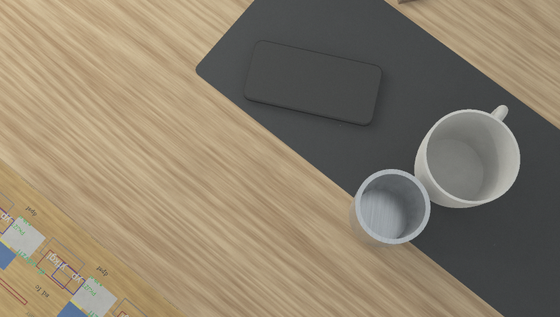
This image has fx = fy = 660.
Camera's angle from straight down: 12°
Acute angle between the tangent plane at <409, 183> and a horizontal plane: 88°
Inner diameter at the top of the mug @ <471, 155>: 3.4 inches
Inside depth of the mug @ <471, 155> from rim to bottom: 3.2 inches
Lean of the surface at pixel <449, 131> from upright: 8°
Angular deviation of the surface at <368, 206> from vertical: 90°
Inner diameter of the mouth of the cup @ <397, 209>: 2.5 inches
